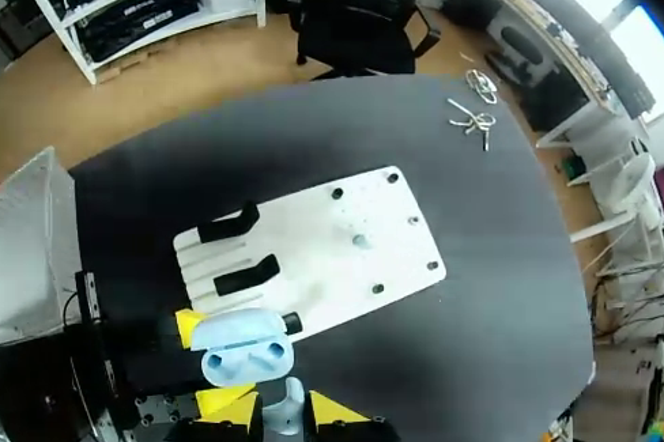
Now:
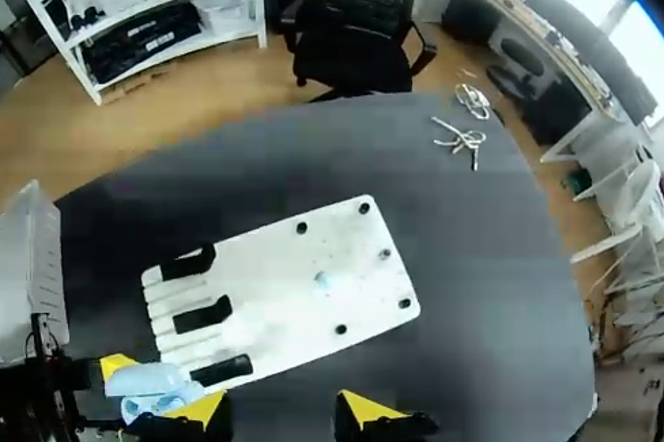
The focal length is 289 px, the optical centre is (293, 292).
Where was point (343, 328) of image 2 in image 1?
[381, 287]
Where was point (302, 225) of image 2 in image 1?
[338, 190]
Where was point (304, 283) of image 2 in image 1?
[342, 245]
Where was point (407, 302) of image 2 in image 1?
[435, 264]
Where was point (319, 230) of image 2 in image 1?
[352, 196]
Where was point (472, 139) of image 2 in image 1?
[483, 121]
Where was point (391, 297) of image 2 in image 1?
[420, 259]
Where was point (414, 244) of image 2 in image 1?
[437, 213]
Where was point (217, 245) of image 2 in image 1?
[259, 206]
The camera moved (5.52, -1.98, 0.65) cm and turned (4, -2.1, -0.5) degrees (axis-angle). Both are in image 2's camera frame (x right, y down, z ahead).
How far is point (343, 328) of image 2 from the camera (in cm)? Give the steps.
In image 1: (381, 287)
Lens distortion: small
Corrected for the turn = (381, 287) rotated by (-4, 2.1, 0.5) degrees = (393, 308)
Shift in x = 393 - 343 = 50 px
Pixels from centre = 393 - 293 = 100 px
Depth = (focal length × move right - pixels from centre × move ahead) / shift = (289 × 5.52 - 100 × 0.65) / 50 = (1595.28 - 65) / 50 = 1530.28 / 50 = 30.6 cm
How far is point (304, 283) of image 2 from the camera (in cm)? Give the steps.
In image 1: (342, 245)
Lens distortion: small
Corrected for the turn = (342, 245) rotated by (-4, 2.1, 0.5) degrees = (353, 266)
Shift in x = 353 - 304 = 49 px
Pixels from centre = 353 - 293 = 60 px
Depth = (focal length × move right - pixels from centre × move ahead) / shift = (289 × 5.52 - 60 × 0.65) / 49 = (1595.28 - 39) / 49 = 1556.28 / 49 = 31.8 cm
